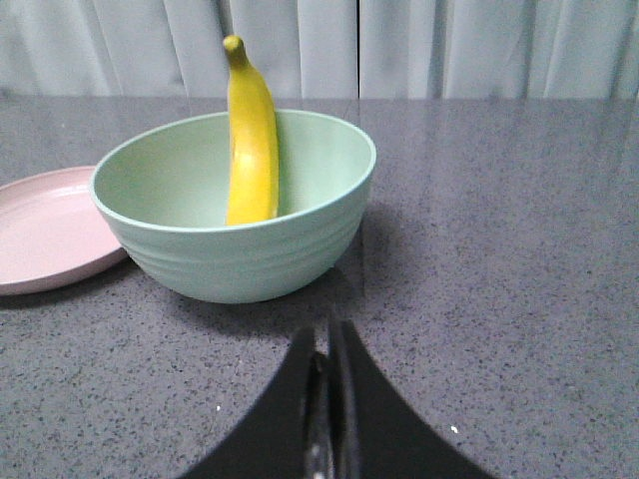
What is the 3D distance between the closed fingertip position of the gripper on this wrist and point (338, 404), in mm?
29

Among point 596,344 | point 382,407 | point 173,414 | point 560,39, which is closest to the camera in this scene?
point 382,407

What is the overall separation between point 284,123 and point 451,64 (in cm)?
38.0

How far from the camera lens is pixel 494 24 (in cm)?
66.4

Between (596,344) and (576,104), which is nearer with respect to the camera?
(596,344)

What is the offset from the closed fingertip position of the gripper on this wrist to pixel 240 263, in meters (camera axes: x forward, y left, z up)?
(0.168, 0.047, 0.011)

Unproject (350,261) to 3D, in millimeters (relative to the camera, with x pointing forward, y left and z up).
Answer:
(400, -28, -28)

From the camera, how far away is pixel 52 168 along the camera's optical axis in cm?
59.9

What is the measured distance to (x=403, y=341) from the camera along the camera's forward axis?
0.321m

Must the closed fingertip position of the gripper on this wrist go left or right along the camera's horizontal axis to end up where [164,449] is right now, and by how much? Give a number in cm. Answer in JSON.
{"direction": "left", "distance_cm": 8.4}

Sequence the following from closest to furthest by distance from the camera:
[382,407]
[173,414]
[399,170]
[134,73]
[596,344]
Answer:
[382,407], [173,414], [596,344], [399,170], [134,73]

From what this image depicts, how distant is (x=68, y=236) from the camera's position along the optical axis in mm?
451

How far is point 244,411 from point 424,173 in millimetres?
340

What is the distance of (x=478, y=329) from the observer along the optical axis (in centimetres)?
32.7

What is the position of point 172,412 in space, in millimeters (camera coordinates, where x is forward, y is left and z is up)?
(284, 83, -106)

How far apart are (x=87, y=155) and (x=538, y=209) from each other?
1.741 ft

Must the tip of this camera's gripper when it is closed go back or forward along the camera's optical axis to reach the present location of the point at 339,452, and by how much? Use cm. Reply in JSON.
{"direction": "back", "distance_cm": 2.9}

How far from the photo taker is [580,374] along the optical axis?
11.45 inches

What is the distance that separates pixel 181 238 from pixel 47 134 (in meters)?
0.547

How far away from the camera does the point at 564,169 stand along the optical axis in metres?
0.522

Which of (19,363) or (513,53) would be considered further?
(513,53)

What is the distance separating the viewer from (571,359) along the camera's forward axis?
11.84 inches

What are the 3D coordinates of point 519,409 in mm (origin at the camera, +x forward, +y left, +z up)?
(272, -112, -100)

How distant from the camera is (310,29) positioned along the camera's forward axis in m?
0.716

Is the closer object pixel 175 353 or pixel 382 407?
pixel 382 407

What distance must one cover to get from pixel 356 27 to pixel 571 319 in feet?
1.729

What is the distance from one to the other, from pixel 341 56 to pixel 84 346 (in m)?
0.555
